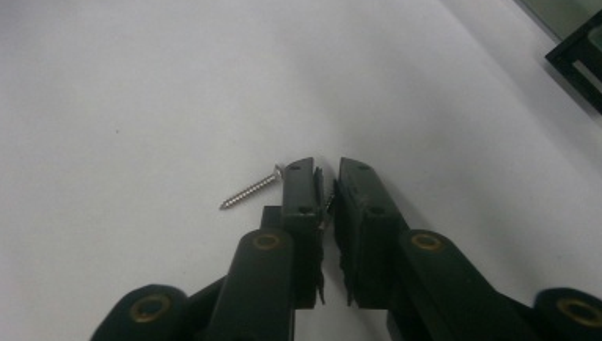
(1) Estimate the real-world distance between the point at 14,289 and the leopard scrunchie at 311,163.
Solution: leopard scrunchie not found
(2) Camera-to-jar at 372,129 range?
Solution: no jar in this image
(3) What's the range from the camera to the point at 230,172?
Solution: about 0.117m
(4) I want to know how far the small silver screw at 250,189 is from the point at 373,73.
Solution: about 0.059m
